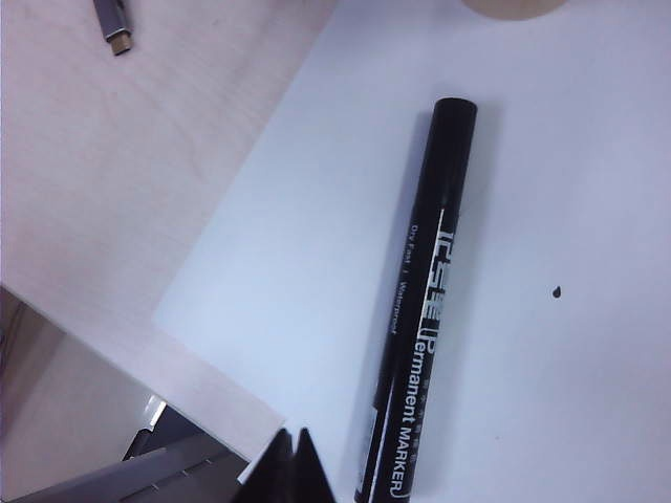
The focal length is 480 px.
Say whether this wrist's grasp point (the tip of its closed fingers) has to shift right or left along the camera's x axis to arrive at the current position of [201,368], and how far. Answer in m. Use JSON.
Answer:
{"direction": "left", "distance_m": 0.045}

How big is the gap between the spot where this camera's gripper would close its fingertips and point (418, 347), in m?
0.07

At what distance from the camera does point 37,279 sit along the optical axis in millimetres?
205

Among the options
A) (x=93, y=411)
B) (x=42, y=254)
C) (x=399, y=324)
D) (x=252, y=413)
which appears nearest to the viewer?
(x=399, y=324)

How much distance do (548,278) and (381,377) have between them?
0.07 m

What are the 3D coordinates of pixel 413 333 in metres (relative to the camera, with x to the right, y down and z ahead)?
(0.024, 0.027, 0.156)

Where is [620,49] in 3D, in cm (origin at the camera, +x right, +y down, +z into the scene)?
(9.7, -6.9, 16.6)

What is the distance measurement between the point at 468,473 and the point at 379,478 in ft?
0.11

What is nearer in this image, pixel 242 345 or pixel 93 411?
pixel 242 345

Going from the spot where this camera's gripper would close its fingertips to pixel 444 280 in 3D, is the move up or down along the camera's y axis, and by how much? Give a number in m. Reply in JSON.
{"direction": "up", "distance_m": 0.027}

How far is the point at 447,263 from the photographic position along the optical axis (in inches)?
6.27

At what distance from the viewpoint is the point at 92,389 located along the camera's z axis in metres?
0.97

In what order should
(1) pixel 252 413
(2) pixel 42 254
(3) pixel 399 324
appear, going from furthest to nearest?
(2) pixel 42 254 > (1) pixel 252 413 > (3) pixel 399 324

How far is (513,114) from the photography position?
171mm

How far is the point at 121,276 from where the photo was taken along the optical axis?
197 millimetres

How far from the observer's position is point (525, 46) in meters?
0.17

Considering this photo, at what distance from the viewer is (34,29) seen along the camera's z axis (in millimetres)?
217

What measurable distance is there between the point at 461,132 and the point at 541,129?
31 millimetres

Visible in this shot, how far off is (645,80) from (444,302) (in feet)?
0.34

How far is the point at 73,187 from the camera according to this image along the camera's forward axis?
205 mm

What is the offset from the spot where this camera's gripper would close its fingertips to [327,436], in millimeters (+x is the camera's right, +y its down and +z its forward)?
(4, 31, 78)

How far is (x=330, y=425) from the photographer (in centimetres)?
17.4

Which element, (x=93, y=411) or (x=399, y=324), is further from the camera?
(x=93, y=411)

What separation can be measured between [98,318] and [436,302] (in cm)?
13.8

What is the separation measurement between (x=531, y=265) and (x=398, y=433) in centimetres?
7.2

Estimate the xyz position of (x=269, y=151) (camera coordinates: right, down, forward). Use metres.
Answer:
(-0.028, -0.039, 0.188)

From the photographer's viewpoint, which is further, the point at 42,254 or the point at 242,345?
the point at 42,254
